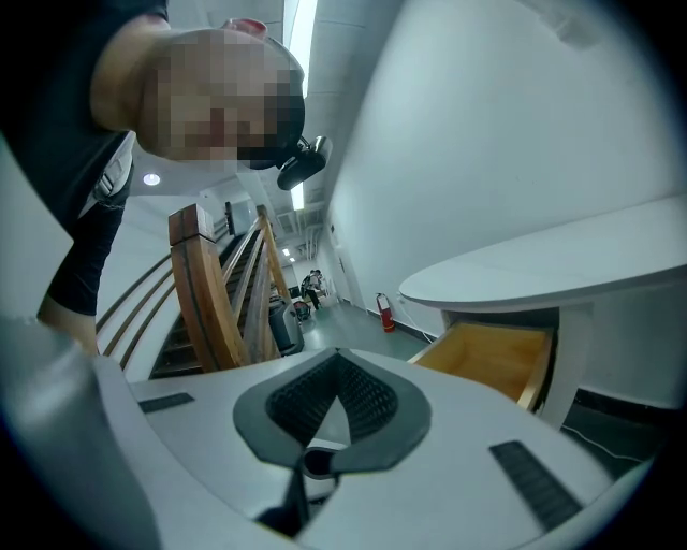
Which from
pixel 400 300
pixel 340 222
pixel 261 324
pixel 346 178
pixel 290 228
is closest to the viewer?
pixel 261 324

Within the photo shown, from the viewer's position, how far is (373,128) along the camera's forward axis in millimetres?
1044

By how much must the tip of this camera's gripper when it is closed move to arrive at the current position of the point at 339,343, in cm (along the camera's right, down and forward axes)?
(-5.4, 86.1, 189.2)

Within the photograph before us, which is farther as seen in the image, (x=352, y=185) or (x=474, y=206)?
(x=352, y=185)

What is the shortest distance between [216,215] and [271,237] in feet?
10.008

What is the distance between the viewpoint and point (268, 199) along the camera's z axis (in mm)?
2664

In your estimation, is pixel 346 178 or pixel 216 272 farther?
pixel 346 178

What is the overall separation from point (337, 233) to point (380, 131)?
2242 millimetres

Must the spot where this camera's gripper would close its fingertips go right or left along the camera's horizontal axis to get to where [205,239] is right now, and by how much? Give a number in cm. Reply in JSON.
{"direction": "left", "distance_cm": 53.9}

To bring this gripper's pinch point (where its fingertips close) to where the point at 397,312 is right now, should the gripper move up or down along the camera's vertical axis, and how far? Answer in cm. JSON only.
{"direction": "down", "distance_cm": 39.3}

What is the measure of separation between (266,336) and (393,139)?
1869 millimetres

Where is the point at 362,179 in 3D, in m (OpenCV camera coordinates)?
(0.184, -0.957, 1.537)

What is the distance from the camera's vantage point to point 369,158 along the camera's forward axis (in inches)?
50.03

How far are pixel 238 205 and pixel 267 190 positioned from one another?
4.851 metres

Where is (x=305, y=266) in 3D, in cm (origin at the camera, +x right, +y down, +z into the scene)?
(-136.0, -19.7, 555.0)

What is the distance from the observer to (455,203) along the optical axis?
70.0 cm

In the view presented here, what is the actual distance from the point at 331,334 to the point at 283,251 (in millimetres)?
3565

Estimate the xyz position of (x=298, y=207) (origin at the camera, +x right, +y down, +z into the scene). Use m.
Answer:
(-0.882, -1.256, 2.962)

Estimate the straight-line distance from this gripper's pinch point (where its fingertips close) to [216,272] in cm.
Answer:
67.6

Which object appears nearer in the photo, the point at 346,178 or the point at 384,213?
the point at 384,213

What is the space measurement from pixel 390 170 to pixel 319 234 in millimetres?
3942

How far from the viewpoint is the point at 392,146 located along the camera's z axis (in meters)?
0.954

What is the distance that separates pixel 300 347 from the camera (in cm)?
190.1

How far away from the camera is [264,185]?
2.310 meters

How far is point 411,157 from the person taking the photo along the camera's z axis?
0.846 metres

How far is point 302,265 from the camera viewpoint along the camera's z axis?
5573 mm

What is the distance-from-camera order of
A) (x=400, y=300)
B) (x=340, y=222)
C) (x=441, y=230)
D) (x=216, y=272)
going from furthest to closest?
(x=340, y=222), (x=400, y=300), (x=441, y=230), (x=216, y=272)
